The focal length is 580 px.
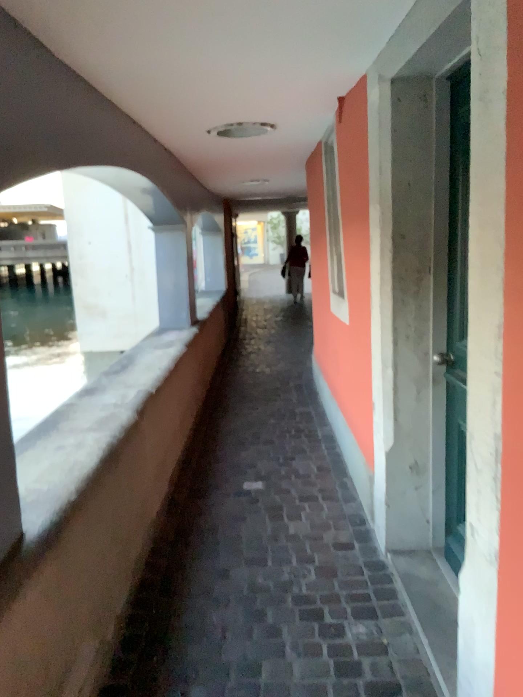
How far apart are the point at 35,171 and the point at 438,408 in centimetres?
172

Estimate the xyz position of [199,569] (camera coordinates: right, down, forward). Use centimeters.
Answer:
(-25, 94, 240)

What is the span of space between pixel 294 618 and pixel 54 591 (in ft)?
3.04

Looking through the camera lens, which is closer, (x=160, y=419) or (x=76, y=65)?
(x=76, y=65)

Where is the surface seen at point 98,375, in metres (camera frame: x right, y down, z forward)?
(-0.89, 0.19, 3.18)

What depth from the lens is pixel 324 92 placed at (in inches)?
104

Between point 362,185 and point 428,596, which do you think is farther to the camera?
point 362,185

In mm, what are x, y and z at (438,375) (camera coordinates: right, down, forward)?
(721, 141, 2355)

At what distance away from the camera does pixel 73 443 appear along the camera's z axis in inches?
83.1

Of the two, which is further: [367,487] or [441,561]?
[367,487]

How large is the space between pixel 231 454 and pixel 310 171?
7.90 feet

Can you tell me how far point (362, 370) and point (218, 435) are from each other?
1.43 meters

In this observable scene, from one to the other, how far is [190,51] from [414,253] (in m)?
1.08

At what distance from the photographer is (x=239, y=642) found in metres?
1.97

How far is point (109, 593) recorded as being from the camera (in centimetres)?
196

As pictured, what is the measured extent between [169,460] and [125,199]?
70.9 inches

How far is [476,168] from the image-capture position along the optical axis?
125cm

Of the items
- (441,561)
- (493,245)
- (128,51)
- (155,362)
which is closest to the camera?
(493,245)

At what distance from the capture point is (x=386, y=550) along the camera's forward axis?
7.96 feet

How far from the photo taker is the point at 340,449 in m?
3.33

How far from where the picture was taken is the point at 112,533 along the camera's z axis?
80.0 inches

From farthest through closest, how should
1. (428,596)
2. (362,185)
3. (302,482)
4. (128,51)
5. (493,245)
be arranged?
(302,482) > (362,185) > (428,596) > (128,51) > (493,245)

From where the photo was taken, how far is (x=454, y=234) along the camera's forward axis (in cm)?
222
